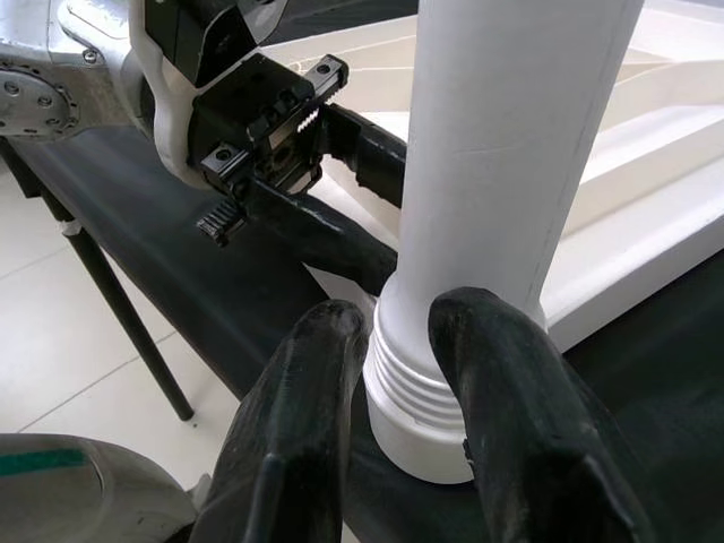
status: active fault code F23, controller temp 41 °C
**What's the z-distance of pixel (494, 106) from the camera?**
Approximately 3.2 inches.

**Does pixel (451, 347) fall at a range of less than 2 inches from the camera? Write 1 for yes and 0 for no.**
0

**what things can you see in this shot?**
there's a white tube with a ridged end, two robot grippers with black fingers, a black-covered table, some white ridged panels and a pale tiled floor.

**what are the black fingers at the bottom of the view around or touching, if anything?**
the lower part of a white tube

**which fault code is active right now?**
the active fault code is F23.

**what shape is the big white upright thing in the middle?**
it's a long cylinder with a wider, ringed section at the bottom.

